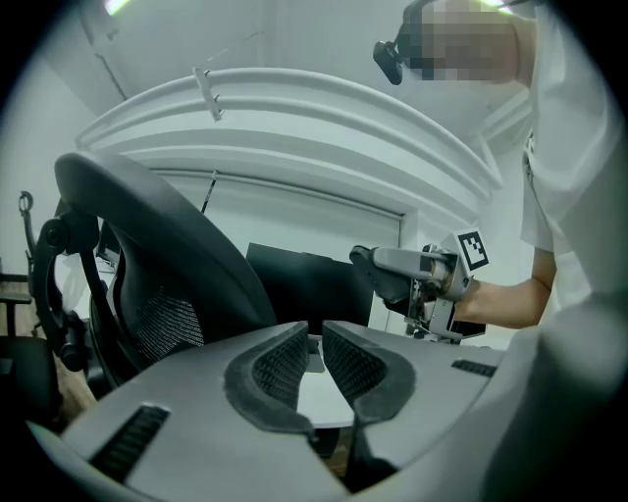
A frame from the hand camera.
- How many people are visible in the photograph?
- One person is visible in the photograph.
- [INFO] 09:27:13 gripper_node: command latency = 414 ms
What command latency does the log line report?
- The log line reports a command latency of 414 ms.
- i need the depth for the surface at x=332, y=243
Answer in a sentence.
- The estimated depth of the surface at x=332, y=243 from the camera is 120.6 centimeters.
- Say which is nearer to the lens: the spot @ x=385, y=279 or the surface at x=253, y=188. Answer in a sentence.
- Between the spot @ x=385, y=279 and the surface at x=253, y=188, the one closer to the camera is the spot @ x=385, y=279.
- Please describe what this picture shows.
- A fisheye view from a gripper shows its two dark, textured fingers in the foreground, a black mesh-backed chair on the left, a dark screen-like panel in the middle, and a person in white with a blurred face holding a mechanical device on the right.
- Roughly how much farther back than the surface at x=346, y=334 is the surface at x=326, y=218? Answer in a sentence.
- The camera's distance to the surface at x=326, y=218 is greater than its distance to the surface at x=346, y=334 by 114.0 centimeters.
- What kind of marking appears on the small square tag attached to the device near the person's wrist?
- The tag bears a black-and-white square pattern resembling a fiducial marker.
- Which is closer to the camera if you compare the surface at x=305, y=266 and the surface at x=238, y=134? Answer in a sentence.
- Between the surface at x=305, y=266 and the surface at x=238, y=134, the one that comes first in depth is the surface at x=305, y=266.
